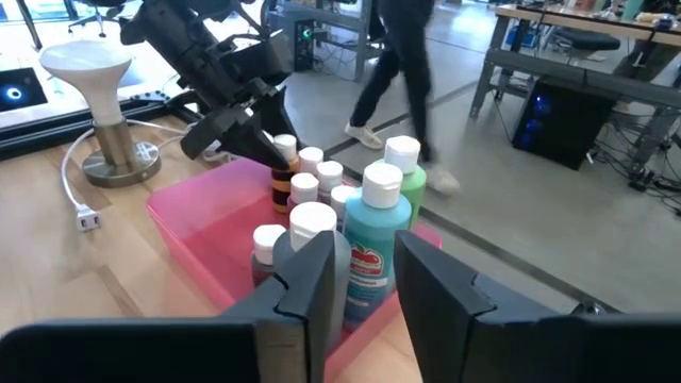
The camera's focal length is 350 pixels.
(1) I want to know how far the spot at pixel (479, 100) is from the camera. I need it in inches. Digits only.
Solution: 110.0
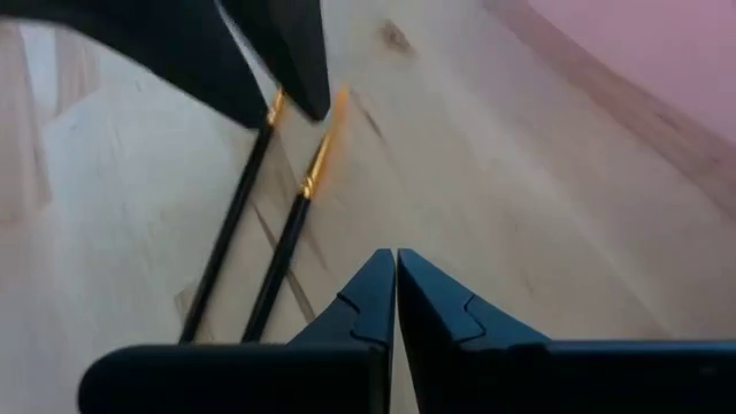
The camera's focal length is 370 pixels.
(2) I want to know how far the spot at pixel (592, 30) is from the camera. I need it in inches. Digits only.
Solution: 5.2
